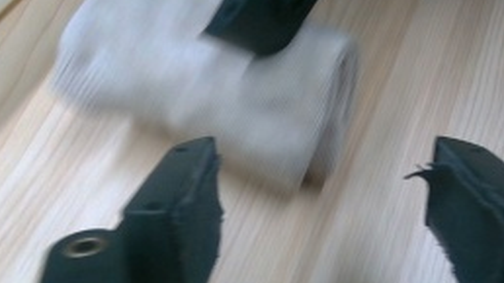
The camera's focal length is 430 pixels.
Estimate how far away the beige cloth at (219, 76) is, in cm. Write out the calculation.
True span ≈ 9.5 cm
Edge pixels: (71, 23), (346, 123)
Span in pixels = √((346 - 71)² + (123 - 23)²) = 293 px
Distance from the camera = focal length × true span / span in pixels = 430 × 9.5 / 293 = 13.9 cm
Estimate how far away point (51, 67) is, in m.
0.18
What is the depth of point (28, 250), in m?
0.14
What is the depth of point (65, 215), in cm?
14.7
